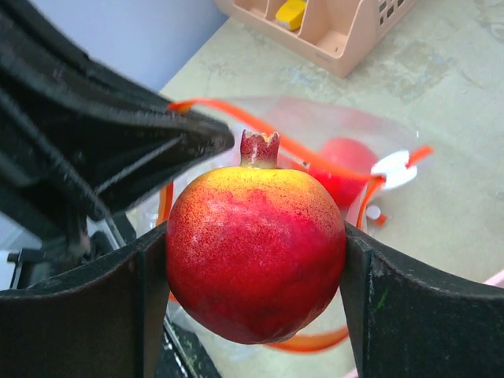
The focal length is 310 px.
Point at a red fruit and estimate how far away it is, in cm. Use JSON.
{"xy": [256, 238], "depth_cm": 9.7}
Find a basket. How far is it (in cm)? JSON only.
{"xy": [340, 31], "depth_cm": 45.9}
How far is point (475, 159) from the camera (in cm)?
33.8
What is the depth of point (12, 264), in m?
0.337
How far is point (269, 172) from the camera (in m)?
0.112
